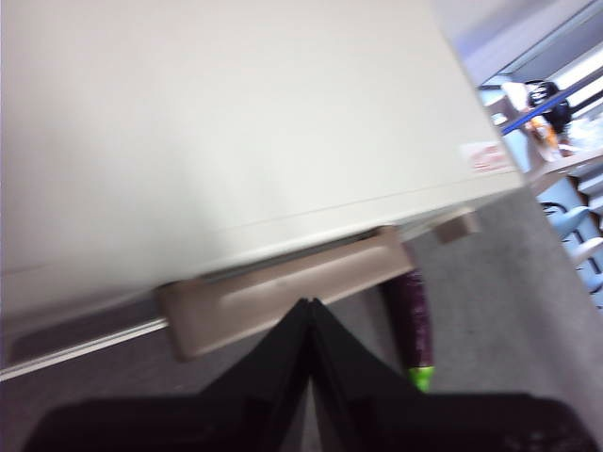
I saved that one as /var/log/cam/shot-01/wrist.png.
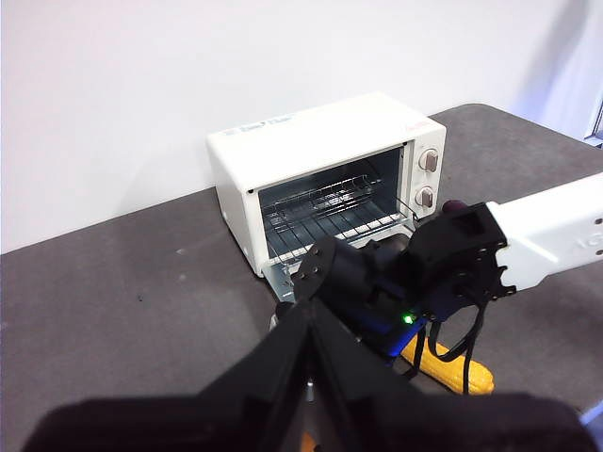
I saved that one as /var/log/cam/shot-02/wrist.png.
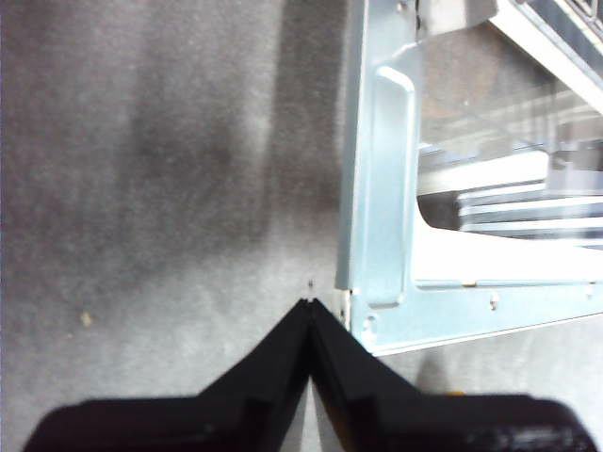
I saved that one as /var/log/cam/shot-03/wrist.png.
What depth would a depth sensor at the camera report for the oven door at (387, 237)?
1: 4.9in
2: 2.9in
1
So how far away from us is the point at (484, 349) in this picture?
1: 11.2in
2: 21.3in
1
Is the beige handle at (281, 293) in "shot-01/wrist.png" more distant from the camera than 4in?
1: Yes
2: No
1
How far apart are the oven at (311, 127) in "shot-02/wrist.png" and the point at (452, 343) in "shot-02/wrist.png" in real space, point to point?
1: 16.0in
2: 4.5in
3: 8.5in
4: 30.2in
1
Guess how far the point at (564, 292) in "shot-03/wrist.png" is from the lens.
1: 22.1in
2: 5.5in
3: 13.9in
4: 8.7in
4
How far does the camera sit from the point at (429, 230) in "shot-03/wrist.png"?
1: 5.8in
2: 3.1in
1
